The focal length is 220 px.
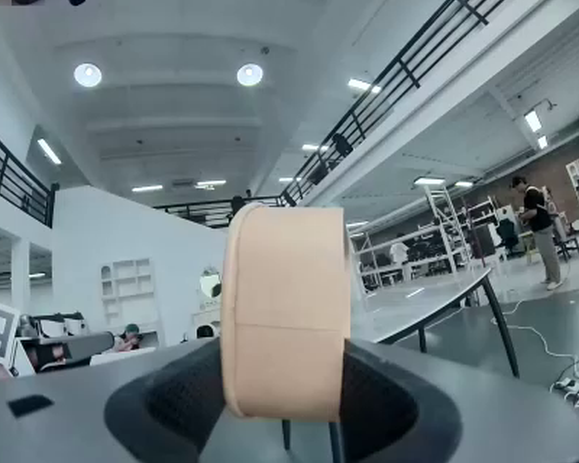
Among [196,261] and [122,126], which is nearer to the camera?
[196,261]

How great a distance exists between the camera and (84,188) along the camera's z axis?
3.317m

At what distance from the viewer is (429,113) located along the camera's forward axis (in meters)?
2.287

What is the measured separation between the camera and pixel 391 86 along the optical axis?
312.0 cm

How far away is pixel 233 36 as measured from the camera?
11.904 feet

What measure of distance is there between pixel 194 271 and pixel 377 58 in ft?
19.778

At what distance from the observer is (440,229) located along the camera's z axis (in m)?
2.506

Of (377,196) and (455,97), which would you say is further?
(377,196)

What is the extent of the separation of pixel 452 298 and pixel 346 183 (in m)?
3.376

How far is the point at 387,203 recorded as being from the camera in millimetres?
5905

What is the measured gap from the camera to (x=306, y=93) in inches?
186.16

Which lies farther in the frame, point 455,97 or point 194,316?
point 194,316

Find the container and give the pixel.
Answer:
(284, 307)

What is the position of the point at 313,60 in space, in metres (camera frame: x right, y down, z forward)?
(0.559, -3.805, 4.132)

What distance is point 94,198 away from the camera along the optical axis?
3.347 metres

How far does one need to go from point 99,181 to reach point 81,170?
3.858ft

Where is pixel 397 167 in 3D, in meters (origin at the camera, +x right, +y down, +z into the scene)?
(1.971, -1.174, 3.709)

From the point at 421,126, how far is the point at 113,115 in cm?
672.6
